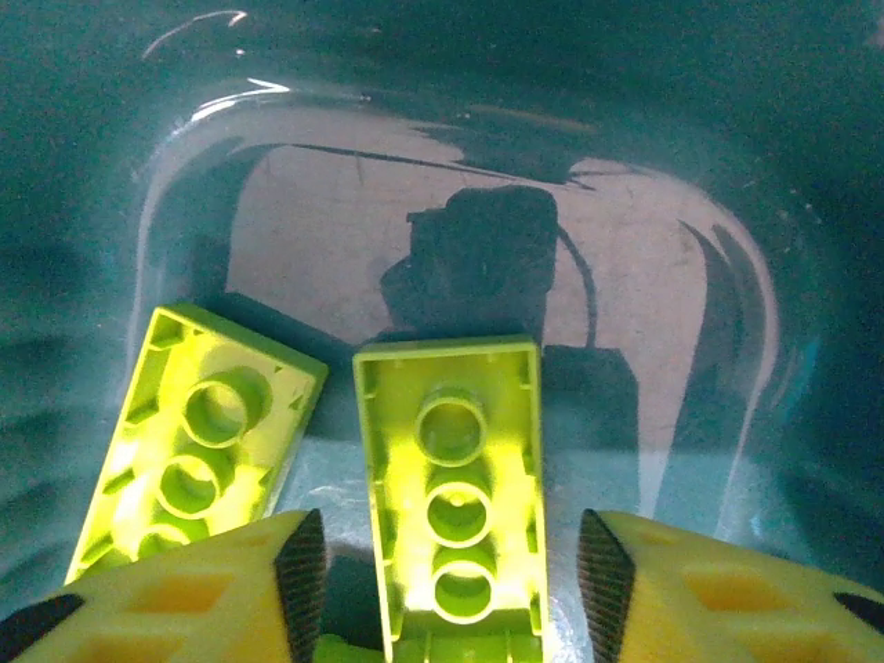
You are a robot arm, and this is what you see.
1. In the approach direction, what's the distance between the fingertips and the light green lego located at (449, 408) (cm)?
1.4
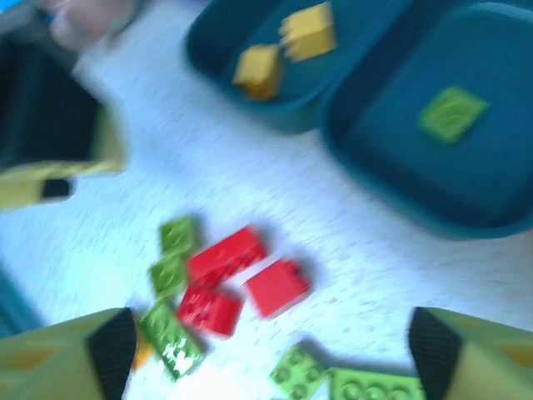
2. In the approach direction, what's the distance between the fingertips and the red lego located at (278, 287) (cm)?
12.6
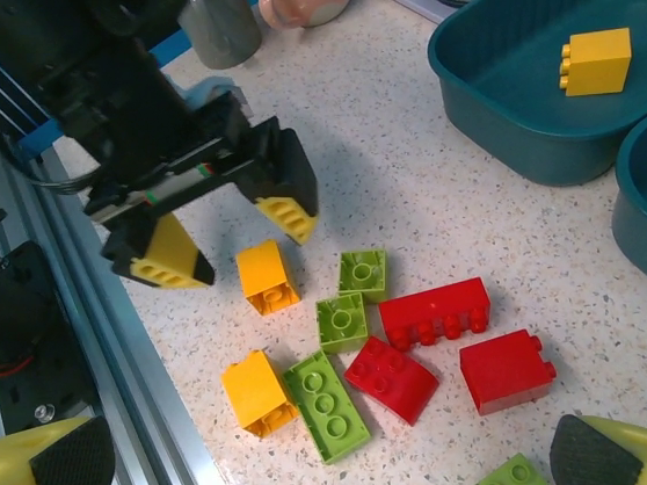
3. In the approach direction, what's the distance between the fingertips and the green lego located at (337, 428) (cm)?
13.4
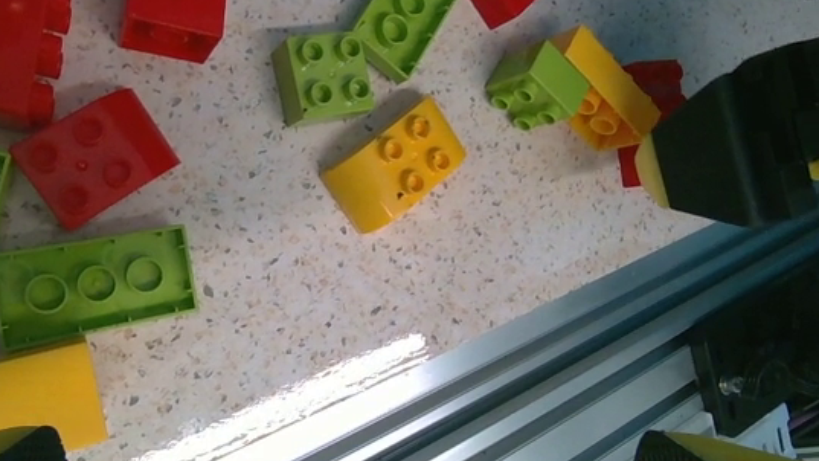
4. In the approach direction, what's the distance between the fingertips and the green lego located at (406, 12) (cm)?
19.9
